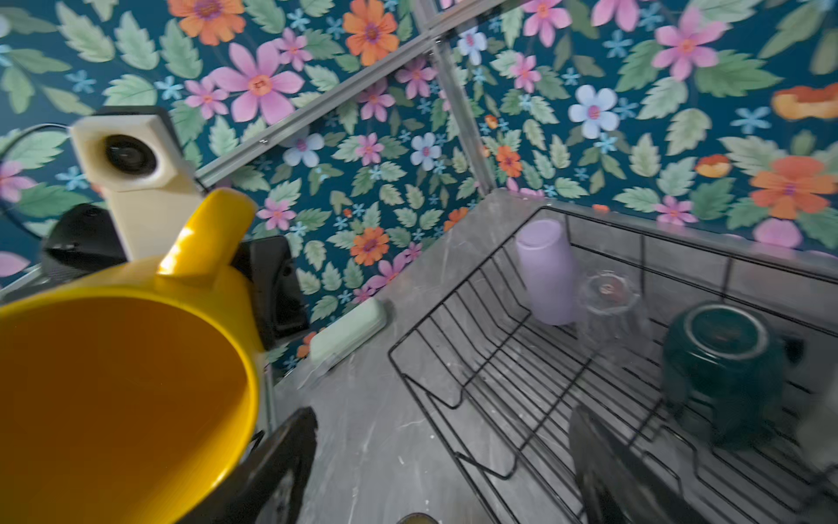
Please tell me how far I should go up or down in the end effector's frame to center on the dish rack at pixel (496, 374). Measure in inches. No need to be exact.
10 down

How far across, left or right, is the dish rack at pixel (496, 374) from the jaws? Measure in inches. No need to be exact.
4 to the right

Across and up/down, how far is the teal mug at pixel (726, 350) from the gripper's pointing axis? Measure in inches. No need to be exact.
9 to the right; 3 down

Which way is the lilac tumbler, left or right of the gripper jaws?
right

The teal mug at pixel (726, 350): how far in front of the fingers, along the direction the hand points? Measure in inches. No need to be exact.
4

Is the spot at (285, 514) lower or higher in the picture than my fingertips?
lower

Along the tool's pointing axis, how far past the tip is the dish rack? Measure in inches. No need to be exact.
10

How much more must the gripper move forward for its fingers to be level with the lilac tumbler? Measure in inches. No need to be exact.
10

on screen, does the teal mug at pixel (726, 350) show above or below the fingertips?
above

